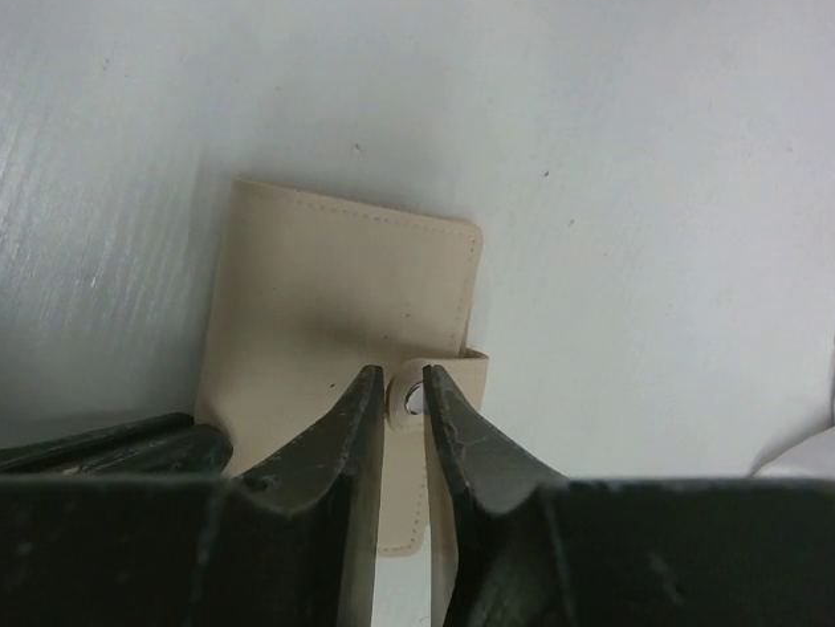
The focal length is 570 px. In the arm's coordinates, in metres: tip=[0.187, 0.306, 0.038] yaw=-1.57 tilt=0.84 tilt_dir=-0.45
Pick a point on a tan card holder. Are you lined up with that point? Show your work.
Tan card holder: at (342, 294)
Where the gripper would land if lowered straight down: (359, 351)
Error right in the image ≈ -0.010 m
Error up in the image ≈ 0.020 m
Image right, in the arm's axes = (cos(yaw), sin(yaw)) = (cos(-1.57), sin(-1.57)) = (0.001, -1.000)
Image up, in the arm's axes = (-sin(yaw), cos(yaw)) = (1.000, 0.001)
Move = error right · image right + error up · image up = -0.010 · (0.001, -1.000) + 0.020 · (1.000, 0.001) = (0.020, 0.010) m
Target = tip + move = (0.187, 0.306) + (0.020, 0.010) = (0.207, 0.316) m
Distance to move = √(0.020² + 0.010²) = 0.022 m
Lined up (within 0.02 m)? 0.022 ≥ 0.02, so no
